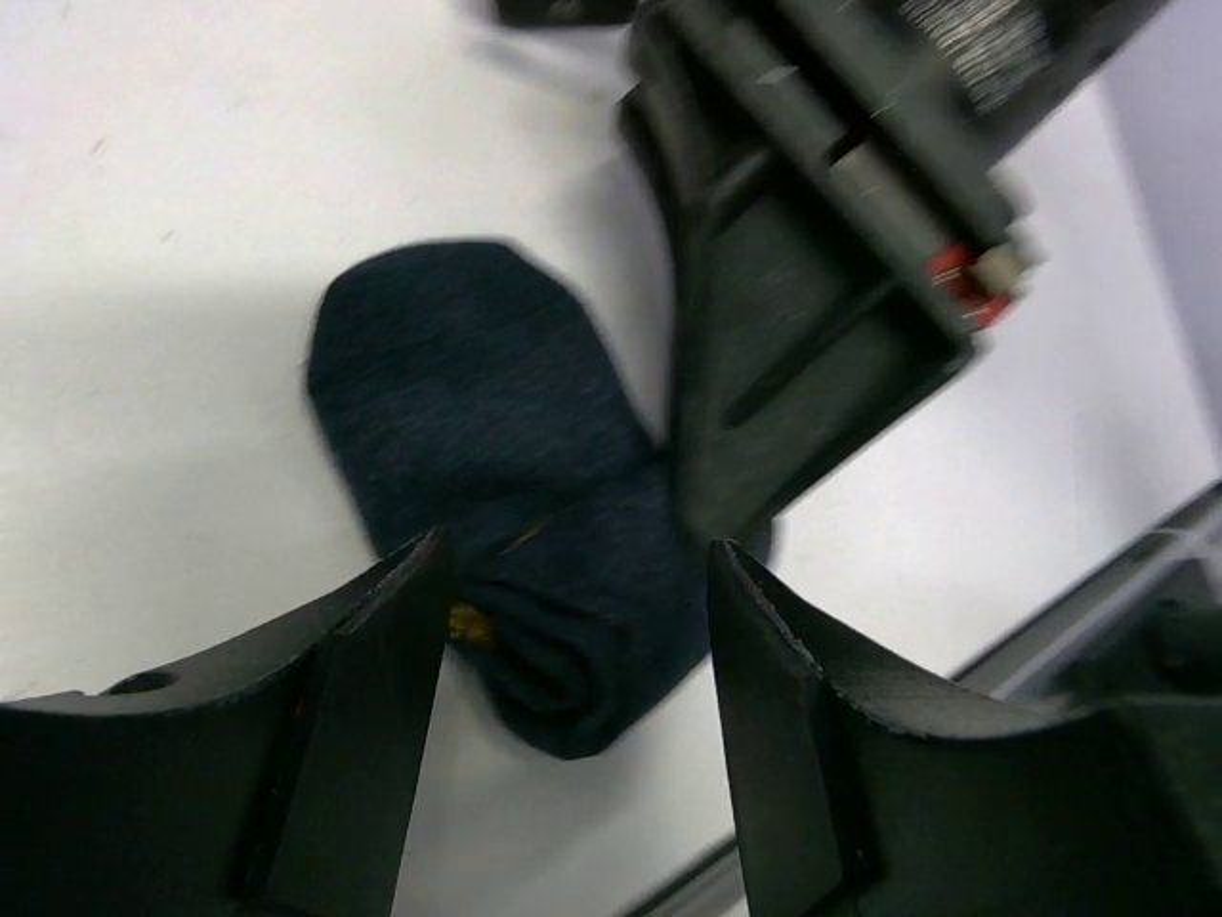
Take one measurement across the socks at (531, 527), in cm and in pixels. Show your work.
Physical span ≈ 11.7 cm
Edges: (384, 252), (636, 722)
Apparent span = sqrt((636 - 384)^2 + (722 - 252)^2) = 533 px
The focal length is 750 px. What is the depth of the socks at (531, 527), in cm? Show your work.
Depth = focal length * physical span / apparent span = 750 * 11.7 / 533 = 16.5 cm
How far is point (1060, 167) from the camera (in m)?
0.464
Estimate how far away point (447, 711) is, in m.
0.159
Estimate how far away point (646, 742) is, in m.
0.188
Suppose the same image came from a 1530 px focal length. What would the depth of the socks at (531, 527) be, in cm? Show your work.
Depth = focal length * physical span / apparent span = 1530 * 11.7 / 533 = 33.6 cm
